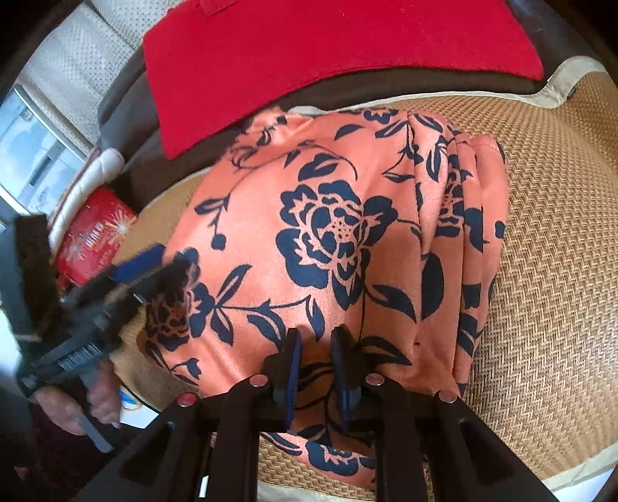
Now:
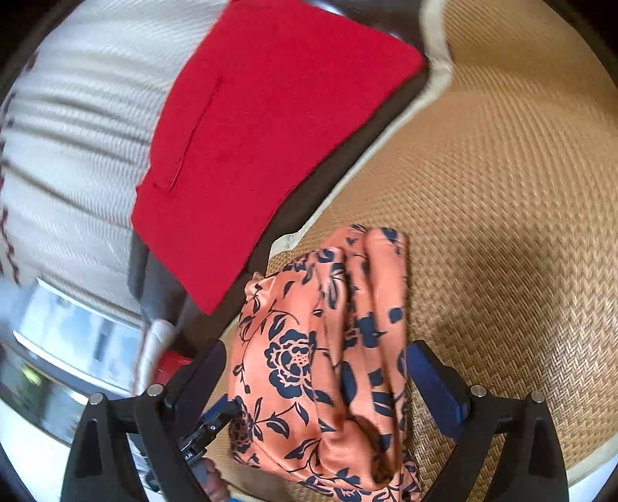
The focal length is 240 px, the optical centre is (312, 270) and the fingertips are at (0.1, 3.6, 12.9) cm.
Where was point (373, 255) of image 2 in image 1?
[484, 156]
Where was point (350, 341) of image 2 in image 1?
[446, 230]
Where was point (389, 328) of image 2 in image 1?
[493, 240]
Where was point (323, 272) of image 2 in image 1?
[424, 134]
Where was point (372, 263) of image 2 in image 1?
[482, 162]
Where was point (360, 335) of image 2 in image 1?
[465, 228]
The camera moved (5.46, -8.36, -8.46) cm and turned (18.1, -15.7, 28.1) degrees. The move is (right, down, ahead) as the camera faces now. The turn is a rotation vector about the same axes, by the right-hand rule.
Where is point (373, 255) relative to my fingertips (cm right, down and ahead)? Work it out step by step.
Same point in image 1: (484, 156)
Lens distortion: too large to triangulate
Depth by eye ≈ 21.9 cm
Right of the camera = (x - centre x) * depth / focal length = (373 - 312) * 21.9 / 240 = 5.6 cm
Down from the camera = (y - centre y) * depth / focal length = (255 - 270) * 21.9 / 240 = -1.4 cm
From the fingertips = (right, down, depth) - fingertips = (5.6, -1.4, 21.9) - (0.1, 3.6, 12.9) = (5.5, -5.0, 9.0) cm
Is that point where the fingertips would close? no
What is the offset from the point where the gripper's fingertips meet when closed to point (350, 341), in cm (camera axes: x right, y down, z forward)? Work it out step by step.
Same point in image 1: (446, 230)
Lens distortion: large, but it has little effect on this depth
With the camera's turn undone = (446, 230) rotated by (-18.1, 15.7, -28.1) degrees = (513, 218)
Disparity in x = 513 - 350 = 163 px
Pixels from centre = 513 - 312 = 201 px
Depth = (focal length * move right - pixels from centre * move ahead) / disparity = (240 * 5.46 - 201 * (-8.46)) / 163 = (1310.4 - (-1700.46)) / 163 = 3010.86 / 163 = 18.5 cm
Right of the camera ≈ 3.1 cm
Down from the camera ≈ 5.7 cm
From the fingertips = (right, down, depth) - fingertips = (3.1, 5.7, 18.5) - (0.1, 3.6, 12.9) = (3.0, 2.1, 5.6) cm
Is that point where the fingertips would close? no
